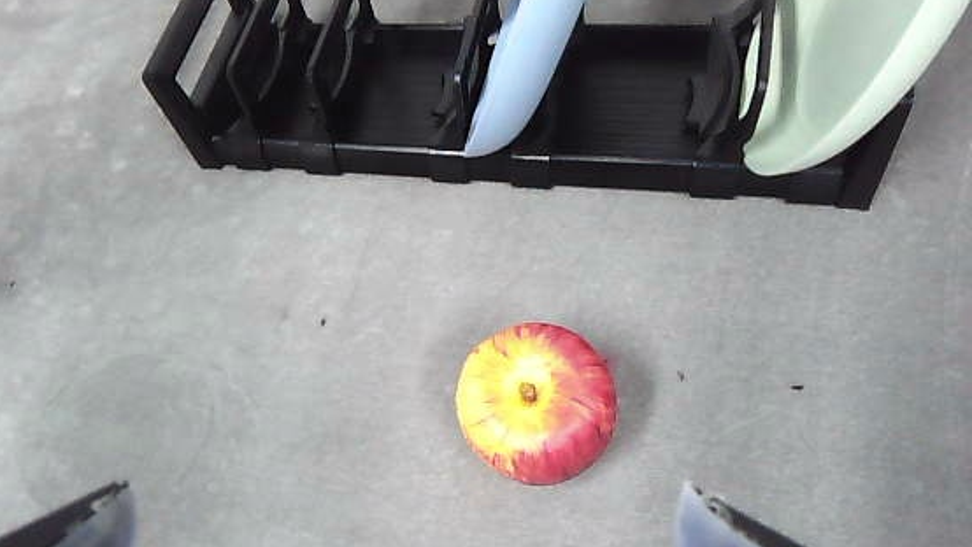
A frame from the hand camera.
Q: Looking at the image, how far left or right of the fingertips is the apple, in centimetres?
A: 5.0 to the right
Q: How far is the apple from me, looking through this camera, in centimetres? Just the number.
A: 34.0
